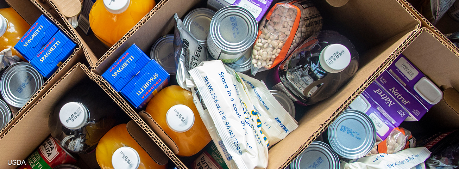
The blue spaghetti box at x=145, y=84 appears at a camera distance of 411 mm.
